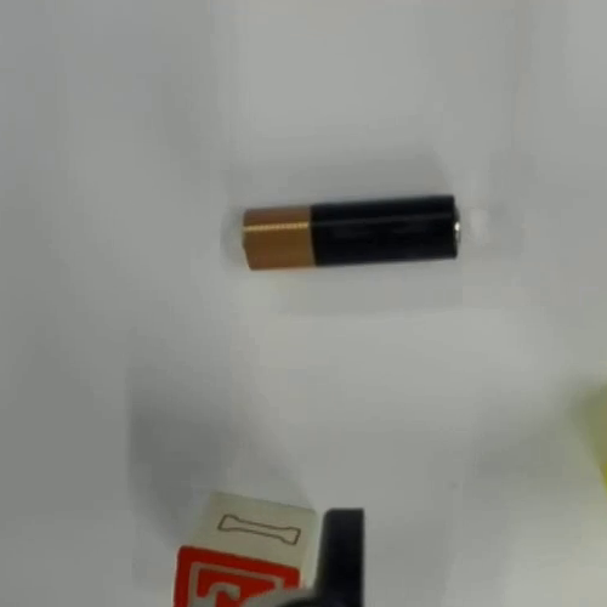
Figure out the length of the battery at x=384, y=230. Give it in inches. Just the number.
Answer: 1.8
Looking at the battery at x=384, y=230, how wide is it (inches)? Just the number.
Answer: 0.5
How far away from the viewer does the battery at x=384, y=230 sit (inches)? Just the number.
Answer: 7.4
